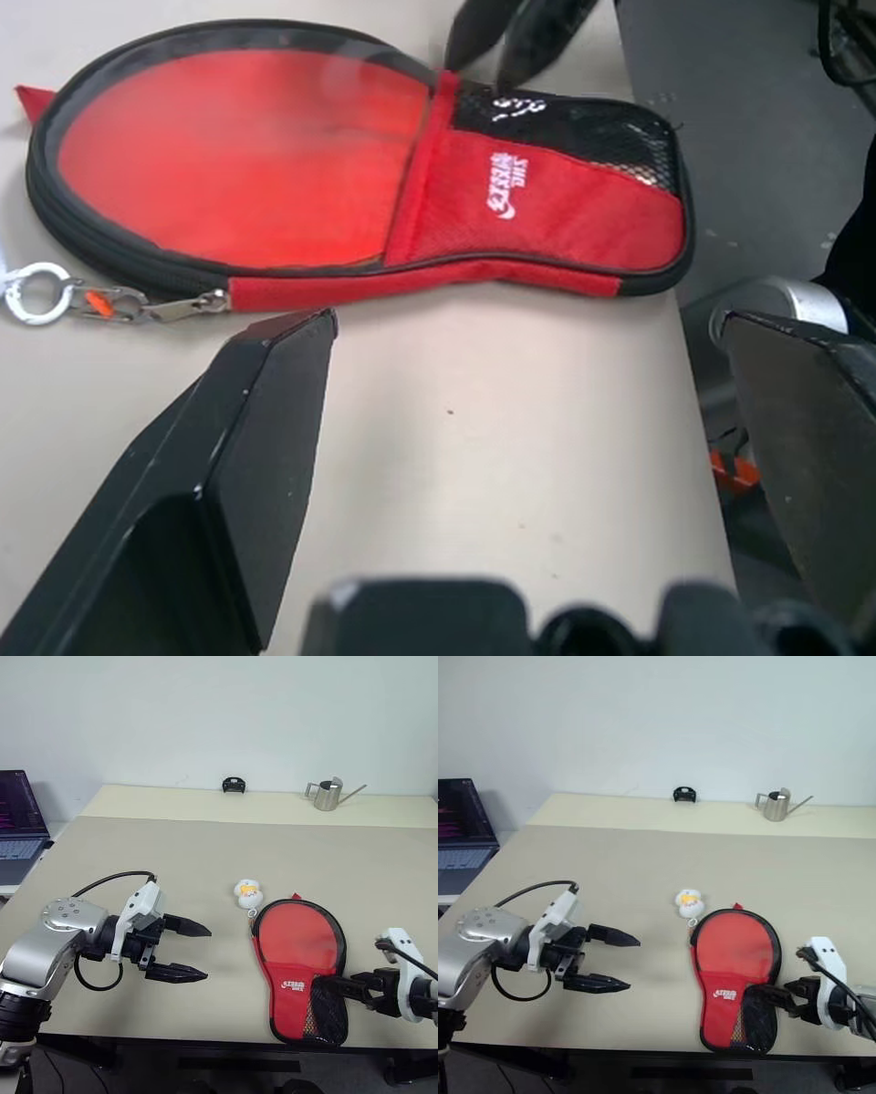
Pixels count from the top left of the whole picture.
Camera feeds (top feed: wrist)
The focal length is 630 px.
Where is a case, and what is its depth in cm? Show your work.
Pixel: (290, 153)
Edges: (26, 166), (684, 166)
Apparent span = 684 - 26 = 658 px
Real span ~ 26.8 cm
Distance = focal length * real span / apparent span = 630 * 26.8 / 658 = 25.7 cm
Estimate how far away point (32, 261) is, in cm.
23.0
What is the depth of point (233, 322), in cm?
22.6
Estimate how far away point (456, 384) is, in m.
0.22
